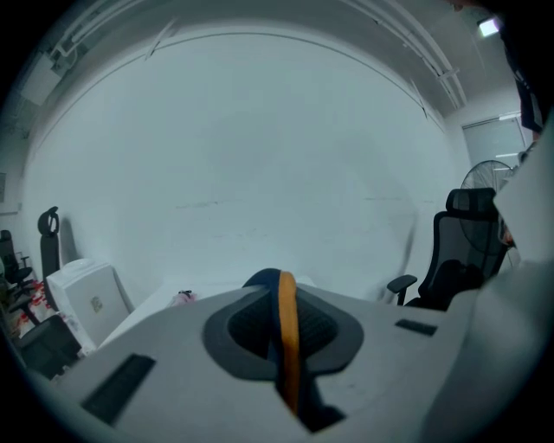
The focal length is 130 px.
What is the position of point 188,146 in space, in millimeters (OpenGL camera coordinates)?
(-332, 272, -380)

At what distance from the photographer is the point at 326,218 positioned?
0.512 meters

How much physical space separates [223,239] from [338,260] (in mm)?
489

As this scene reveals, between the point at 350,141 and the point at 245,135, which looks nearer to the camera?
the point at 245,135

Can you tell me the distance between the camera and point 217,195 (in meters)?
0.423

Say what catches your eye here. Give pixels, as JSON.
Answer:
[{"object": "top handle", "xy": [287, 341]}]

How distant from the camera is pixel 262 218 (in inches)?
18.20

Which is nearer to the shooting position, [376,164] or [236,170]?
[236,170]

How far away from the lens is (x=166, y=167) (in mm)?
371

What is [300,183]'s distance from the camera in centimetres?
47.6

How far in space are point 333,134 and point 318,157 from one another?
147mm

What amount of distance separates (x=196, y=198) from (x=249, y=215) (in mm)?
198

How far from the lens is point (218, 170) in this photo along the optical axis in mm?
414

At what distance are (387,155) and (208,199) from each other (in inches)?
35.78

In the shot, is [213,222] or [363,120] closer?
[213,222]

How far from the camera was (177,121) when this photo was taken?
13.95 inches

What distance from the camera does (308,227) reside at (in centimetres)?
50.0

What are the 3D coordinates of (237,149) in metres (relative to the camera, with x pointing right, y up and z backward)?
(-0.149, 0.257, -0.419)
